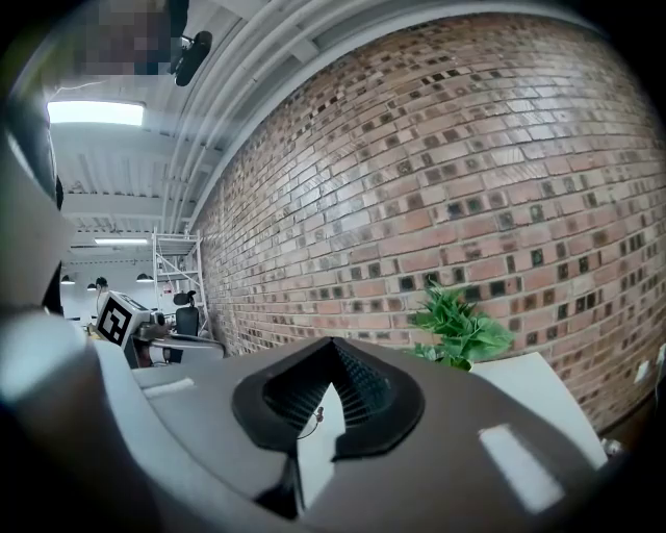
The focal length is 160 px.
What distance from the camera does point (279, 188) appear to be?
0.78 meters

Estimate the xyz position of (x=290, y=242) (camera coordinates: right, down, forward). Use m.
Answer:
(-0.206, -0.101, 0.743)

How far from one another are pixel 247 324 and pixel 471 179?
1.46 m

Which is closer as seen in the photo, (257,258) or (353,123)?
(353,123)

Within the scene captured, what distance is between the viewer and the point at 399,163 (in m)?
0.45

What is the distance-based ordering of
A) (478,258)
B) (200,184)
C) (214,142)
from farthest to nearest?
(200,184)
(214,142)
(478,258)

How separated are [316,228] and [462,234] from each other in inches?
20.55

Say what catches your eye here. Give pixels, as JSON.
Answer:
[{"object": "cup", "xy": [306, 421]}]

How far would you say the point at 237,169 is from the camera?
43.57 inches

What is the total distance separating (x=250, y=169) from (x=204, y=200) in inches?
54.94

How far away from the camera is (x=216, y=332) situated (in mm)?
1581

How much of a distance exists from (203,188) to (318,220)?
8.078ft

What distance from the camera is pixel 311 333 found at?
696mm

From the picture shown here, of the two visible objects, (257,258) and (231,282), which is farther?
(231,282)

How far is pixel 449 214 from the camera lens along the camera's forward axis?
38.6 cm

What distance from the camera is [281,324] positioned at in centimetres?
81.7

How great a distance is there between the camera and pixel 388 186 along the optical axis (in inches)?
18.87

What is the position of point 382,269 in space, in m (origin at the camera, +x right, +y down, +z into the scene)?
(0.162, 0.020, 0.508)
